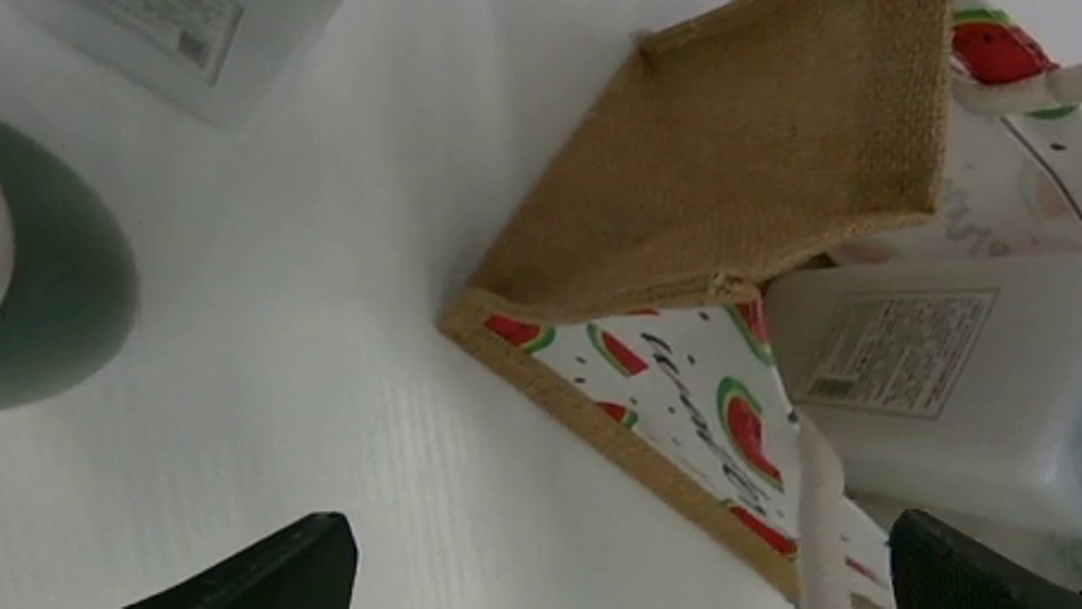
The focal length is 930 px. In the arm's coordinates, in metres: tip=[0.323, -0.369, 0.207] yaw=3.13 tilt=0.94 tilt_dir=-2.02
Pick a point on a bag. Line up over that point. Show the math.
Bag: pixel (781, 129)
Spot straight below the gripper: (344, 448)
Gap right in the picture ≈ 0.104 m
Gap up in the picture ≈ 0.096 m
Picture right, in the arm's axes = (cos(yaw), sin(yaw)) = (cos(3.13), sin(3.13)) = (-1.000, 0.012)
Picture up, in the arm's axes = (-sin(yaw), cos(yaw)) = (-0.012, -1.000)
Move = gap right × picture right + gap up × picture up = 0.104 × (-1.000, 0.012) + 0.096 × (-0.012, -1.000) = (-0.105, -0.095) m
Target = tip + move = (0.323, -0.369) + (-0.105, -0.095) = (0.218, -0.464) m
Distance to move = √((-0.105)² + (-0.095)²) = 0.142 m
Lined up already (within 0.02 m)? 0.142 ≥ 0.02, so no
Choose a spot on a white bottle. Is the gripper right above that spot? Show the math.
White bottle: pixel (1018, 391)
Spot straight below the gripper: (344, 448)
Gap right in the picture ≈ 0.148 m
Gap up in the picture ≈ 0.021 m
Picture right, in the arm's axes = (cos(yaw), sin(yaw)) = (cos(3.13), sin(3.13)) = (-1.000, 0.012)
Picture up, in the arm's axes = (-sin(yaw), cos(yaw)) = (-0.012, -1.000)
Move = gap right × picture right + gap up × picture up = 0.148 × (-1.000, 0.012) + 0.021 × (-0.012, -1.000) = (-0.148, -0.019) m
Target = tip + move = (0.323, -0.369) + (-0.148, -0.019) = (0.175, -0.388) m
Distance to move = √((-0.148)² + (-0.019)²) = 0.149 m
Lined up (within 0.02 m)? 0.149 ≥ 0.02, so no
